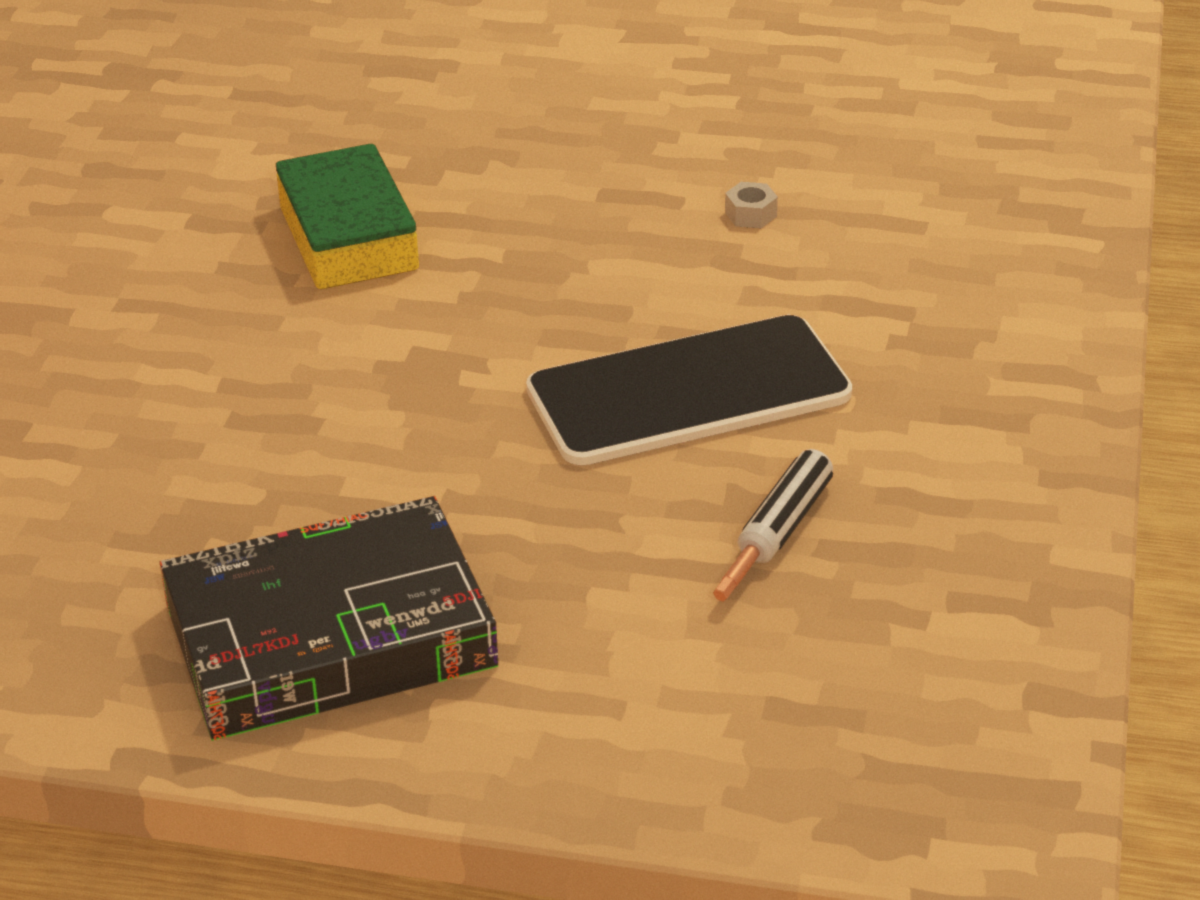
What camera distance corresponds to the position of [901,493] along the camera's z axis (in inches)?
46.97

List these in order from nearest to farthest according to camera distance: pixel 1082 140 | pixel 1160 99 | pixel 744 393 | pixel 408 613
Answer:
pixel 408 613 → pixel 744 393 → pixel 1082 140 → pixel 1160 99

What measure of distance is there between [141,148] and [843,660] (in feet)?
1.91

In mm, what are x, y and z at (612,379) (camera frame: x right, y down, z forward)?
(6, -36, 1254)

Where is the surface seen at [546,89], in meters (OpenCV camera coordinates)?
(-0.033, -0.220, 1.495)

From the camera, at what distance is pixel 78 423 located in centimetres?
124.4

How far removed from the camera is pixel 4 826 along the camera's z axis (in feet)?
6.93

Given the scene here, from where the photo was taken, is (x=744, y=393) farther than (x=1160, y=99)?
No

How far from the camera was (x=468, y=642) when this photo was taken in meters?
1.09

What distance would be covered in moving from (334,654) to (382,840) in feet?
0.28

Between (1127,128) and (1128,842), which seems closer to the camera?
(1127,128)

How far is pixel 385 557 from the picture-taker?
1.12 m

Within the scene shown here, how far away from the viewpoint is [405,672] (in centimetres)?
108.3

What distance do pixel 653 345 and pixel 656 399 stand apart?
0.05 m

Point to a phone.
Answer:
[686,389]

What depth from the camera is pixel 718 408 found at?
123.4cm

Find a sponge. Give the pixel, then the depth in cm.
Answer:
[347, 216], 133.3 cm

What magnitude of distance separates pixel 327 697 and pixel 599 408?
23.7 cm

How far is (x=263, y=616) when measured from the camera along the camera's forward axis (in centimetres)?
108.8
